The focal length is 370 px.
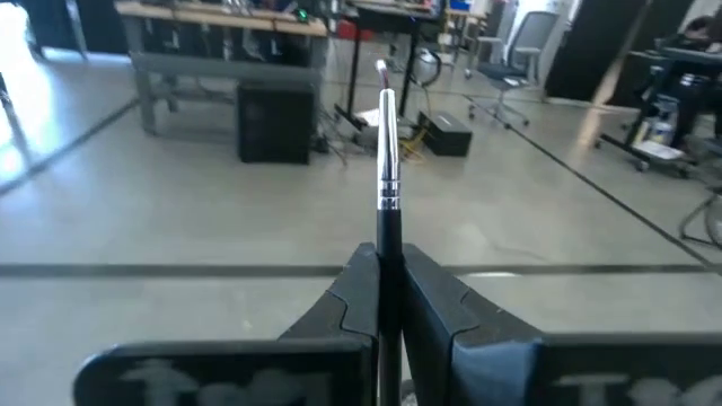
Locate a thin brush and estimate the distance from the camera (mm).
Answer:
(386, 169), 99 mm

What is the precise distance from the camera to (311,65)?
2626mm

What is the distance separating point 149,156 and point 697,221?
11.824ft

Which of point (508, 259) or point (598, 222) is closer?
point (508, 259)

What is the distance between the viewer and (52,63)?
12.698ft

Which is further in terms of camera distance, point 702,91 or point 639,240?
point 702,91

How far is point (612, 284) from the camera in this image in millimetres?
1729

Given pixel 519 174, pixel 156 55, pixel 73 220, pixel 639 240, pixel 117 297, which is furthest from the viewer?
pixel 519 174

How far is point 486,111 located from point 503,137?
31.74 inches

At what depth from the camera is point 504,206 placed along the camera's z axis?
229.1 centimetres

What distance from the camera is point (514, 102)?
485.1 centimetres

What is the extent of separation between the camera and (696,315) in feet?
5.260

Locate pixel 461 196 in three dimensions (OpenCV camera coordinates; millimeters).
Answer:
(661, -20, 2349)

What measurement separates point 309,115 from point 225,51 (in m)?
0.821

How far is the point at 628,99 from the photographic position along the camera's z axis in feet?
15.288

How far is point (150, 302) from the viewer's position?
132.3cm

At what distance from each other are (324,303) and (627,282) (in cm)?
216.4

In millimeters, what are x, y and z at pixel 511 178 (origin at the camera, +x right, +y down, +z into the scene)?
(1125, -156, 2691)
